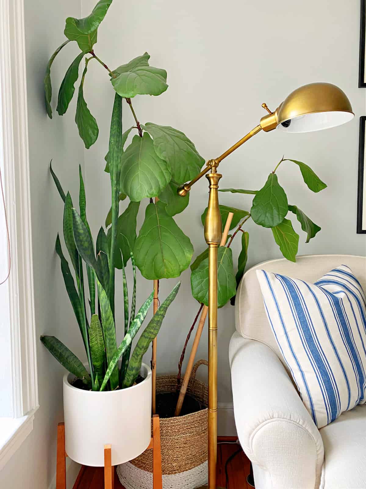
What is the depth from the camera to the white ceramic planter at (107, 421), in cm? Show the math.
Edges: (142, 364), (141, 453)
Physical size parallel to the image plane ≈ 26.1 cm
Apparent size = √((142 − 141)² + (453 − 364)²) = 89 px
Focal length ≈ 400 px
Depth = focal length × physical size ÷ apparent size = 400 × 26.1 ÷ 89 = 117.3 cm
